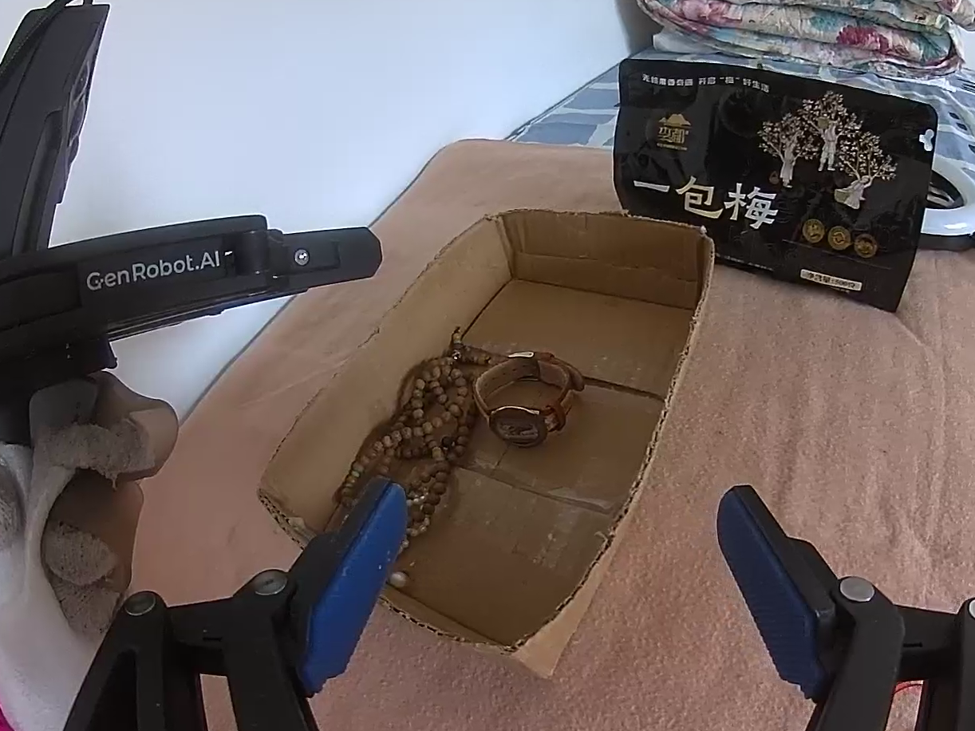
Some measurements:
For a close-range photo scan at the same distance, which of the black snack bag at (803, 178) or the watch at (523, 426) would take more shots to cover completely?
The black snack bag
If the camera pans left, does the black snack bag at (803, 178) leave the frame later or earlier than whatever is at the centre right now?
Earlier
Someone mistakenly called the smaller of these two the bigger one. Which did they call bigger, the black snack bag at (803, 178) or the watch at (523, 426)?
The watch
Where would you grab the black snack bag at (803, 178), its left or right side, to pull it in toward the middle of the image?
Left
